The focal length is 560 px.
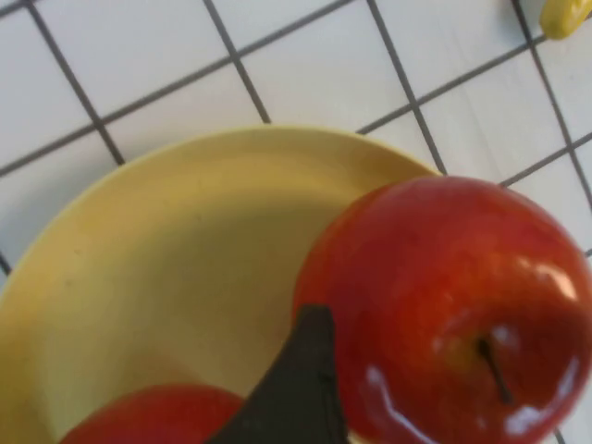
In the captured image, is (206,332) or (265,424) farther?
(206,332)

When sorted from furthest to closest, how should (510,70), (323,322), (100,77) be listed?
1. (510,70)
2. (100,77)
3. (323,322)

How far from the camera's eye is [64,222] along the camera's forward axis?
171mm

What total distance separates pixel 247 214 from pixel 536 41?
12.3 cm

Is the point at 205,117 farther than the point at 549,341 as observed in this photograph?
Yes

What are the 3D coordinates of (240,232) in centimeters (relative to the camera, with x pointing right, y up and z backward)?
(-1.8, -0.1, -19.4)

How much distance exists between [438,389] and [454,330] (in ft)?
0.041

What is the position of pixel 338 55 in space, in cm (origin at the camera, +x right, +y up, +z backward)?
(1.6, 6.0, -19.5)

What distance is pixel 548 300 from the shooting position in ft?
0.382

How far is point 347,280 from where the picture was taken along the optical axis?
124 mm

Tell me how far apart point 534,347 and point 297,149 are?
3.76 inches

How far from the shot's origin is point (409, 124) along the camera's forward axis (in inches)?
7.93

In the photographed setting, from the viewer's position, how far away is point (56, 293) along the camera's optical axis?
0.183 m

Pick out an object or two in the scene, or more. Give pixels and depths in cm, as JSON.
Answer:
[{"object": "inner apple", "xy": [453, 305], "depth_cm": 11.5}]

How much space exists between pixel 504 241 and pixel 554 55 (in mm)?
122

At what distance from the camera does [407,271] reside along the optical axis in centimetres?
11.8

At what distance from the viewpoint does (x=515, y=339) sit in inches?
4.59

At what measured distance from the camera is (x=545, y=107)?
20.8 cm
